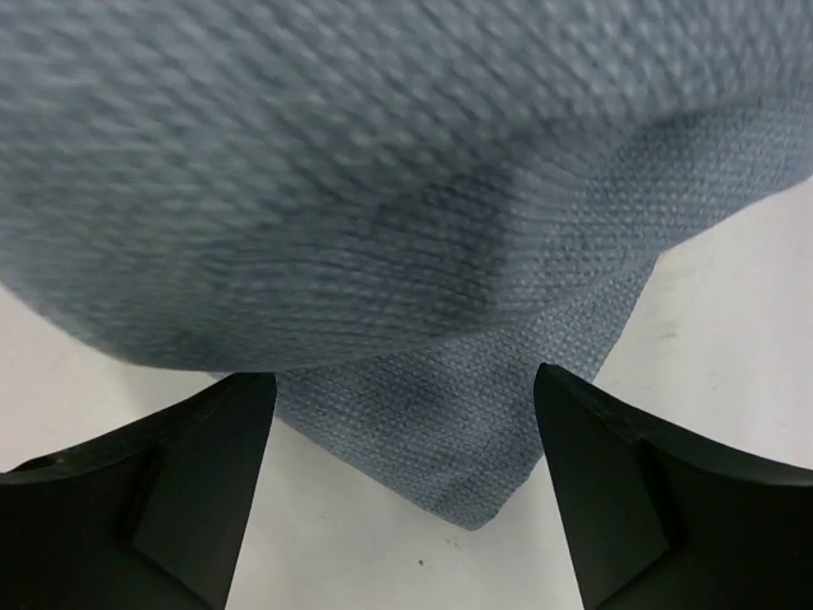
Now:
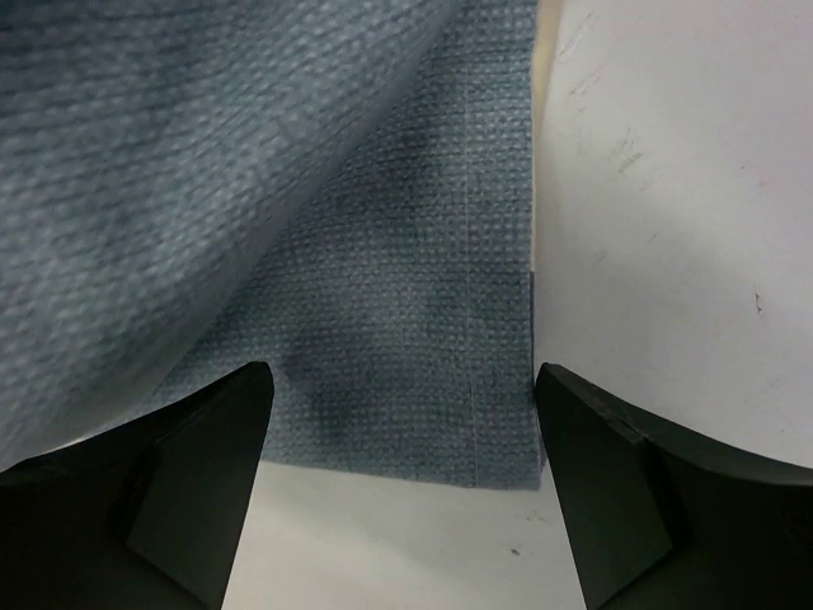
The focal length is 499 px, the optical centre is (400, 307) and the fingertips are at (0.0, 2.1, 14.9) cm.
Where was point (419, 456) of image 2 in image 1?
[408, 480]
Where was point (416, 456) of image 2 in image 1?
[405, 479]
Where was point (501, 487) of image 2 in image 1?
[449, 520]
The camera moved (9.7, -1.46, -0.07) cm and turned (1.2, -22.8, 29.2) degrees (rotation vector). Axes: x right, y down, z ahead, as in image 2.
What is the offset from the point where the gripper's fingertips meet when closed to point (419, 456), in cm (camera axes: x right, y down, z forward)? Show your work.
Match in image 1: (408, 480)
Lens distortion: small
With the camera's turn undone = (408, 480) rotated by (-1.2, 22.8, -29.2) degrees = (714, 431)
Disparity in x = 714 - 419 = 295 px
Pixels from centre = 714 - 400 = 314 px
Depth = (focal length * move right - pixels from centre * move ahead) / disparity = (499 * 9.7 - 314 * (-0.07)) / 295 = (4840.3 - (-21.98)) / 295 = 4862.28 / 295 = 16.5 cm
Right of the camera = (x - centre x) * depth / focal length = (419 - 400) * 16.5 / 499 = 0.6 cm
Down from the camera = (y - centre y) * depth / focal length = (456 - 307) * 16.5 / 499 = 4.9 cm
From the fingertips = (right, down, depth) - fingertips = (0.6, 4.9, 16.5) - (0.0, 2.1, 14.9) = (0.6, 2.8, 1.6) cm
Between the fingers? no
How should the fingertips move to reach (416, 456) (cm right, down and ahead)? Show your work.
Match in image 1: (405, 479)
Lens distortion: small
With the camera's turn undone = (405, 479) rotated by (-1.2, 22.8, -29.2) degrees = (710, 431)
Disparity in x = 710 - 416 = 294 px
Pixels from centre = 710 - 400 = 310 px
Depth = (focal length * move right - pixels from centre * move ahead) / disparity = (499 * 9.7 - 310 * (-0.07)) / 294 = (4840.3 - (-21.7)) / 294 = 4862 / 294 = 16.5 cm
Right of the camera = (x - centre x) * depth / focal length = (416 - 400) * 16.5 / 499 = 0.5 cm
Down from the camera = (y - centre y) * depth / focal length = (456 - 307) * 16.5 / 499 = 4.9 cm
From the fingertips = (right, down, depth) - fingertips = (0.5, 4.9, 16.5) - (0.0, 2.1, 14.9) = (0.5, 2.8, 1.6) cm
Between the fingers? no
